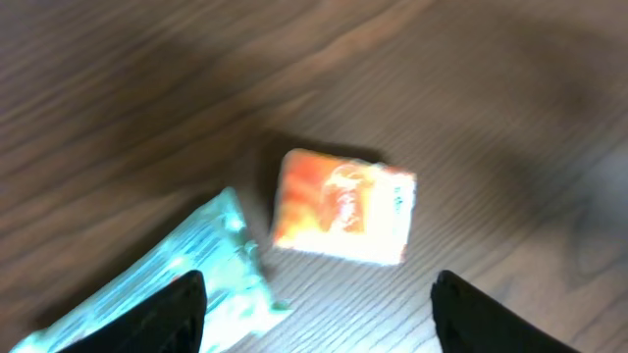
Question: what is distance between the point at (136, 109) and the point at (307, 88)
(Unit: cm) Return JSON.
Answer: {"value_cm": 10.2}

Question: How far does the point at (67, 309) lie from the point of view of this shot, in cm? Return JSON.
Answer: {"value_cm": 17.2}

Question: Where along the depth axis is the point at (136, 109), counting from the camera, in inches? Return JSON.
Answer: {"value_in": 7.3}

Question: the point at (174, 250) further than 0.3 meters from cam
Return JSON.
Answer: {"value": false}

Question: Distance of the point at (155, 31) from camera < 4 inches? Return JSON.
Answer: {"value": false}

